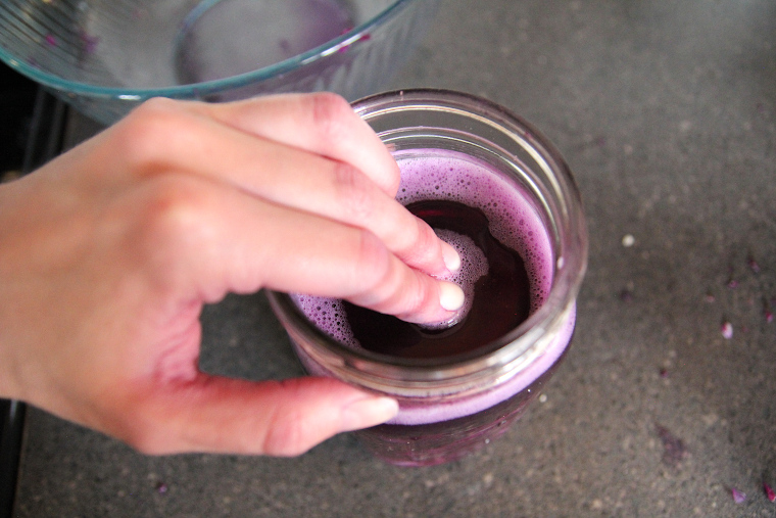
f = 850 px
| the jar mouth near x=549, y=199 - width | 85 mm |
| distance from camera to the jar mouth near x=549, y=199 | 241 mm |
